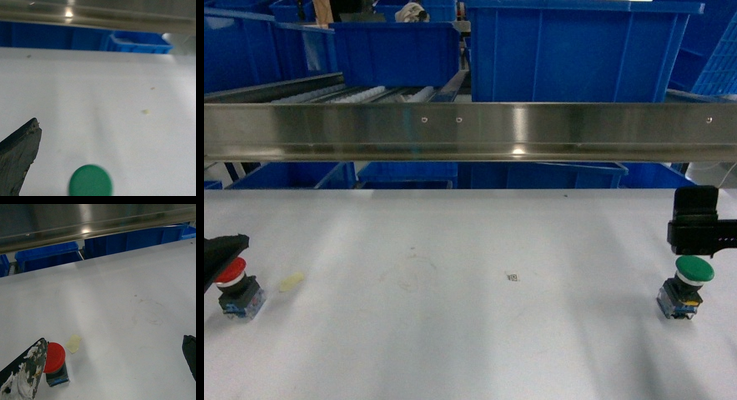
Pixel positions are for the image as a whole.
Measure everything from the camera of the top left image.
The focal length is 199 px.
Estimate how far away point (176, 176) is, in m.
0.261
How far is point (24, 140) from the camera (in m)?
0.081
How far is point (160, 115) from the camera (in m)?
0.329
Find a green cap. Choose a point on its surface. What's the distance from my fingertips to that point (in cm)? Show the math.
Where the fingertips would meet: at (121, 125), depth ≈ 10.1 cm
Green cap: at (90, 182), depth ≈ 16.2 cm
Forward = object depth - fingertip depth = 16.2 - 10.1 = 6.1 cm
Right of the fingertips ≈ -2.0 cm
Down from the fingertips ≈ 6.1 cm
Distance = sqrt(forward^2 + right^2 + down^2) = sqrt(6.1^2 + (-2.0)^2 + 6.1^2) = 8.9 cm
